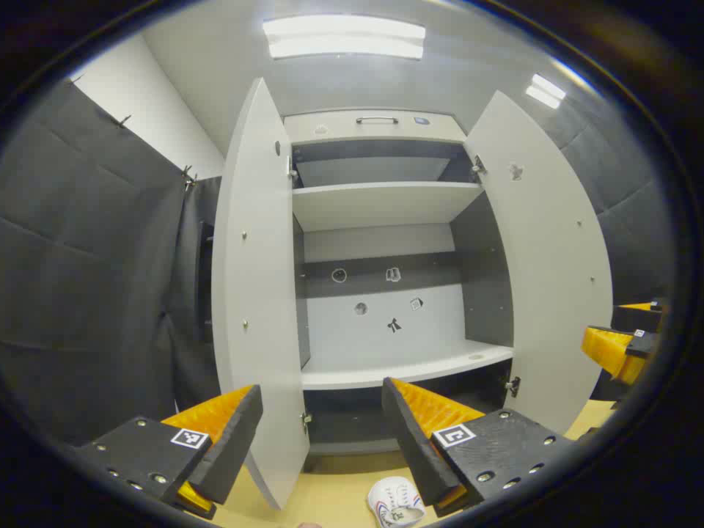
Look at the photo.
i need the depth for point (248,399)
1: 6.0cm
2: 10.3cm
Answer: 2
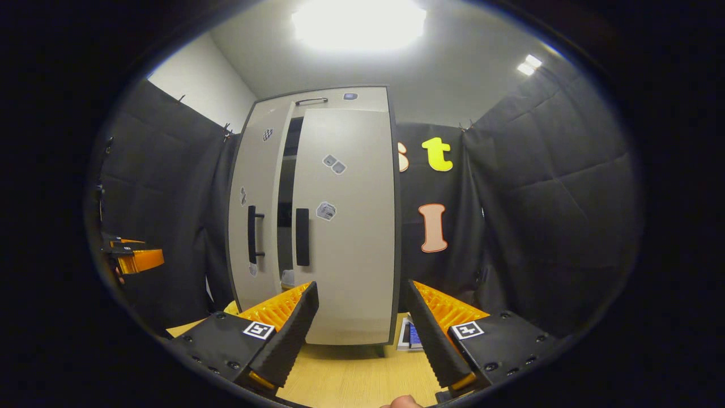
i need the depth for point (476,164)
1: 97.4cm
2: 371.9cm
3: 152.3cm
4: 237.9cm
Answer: 1
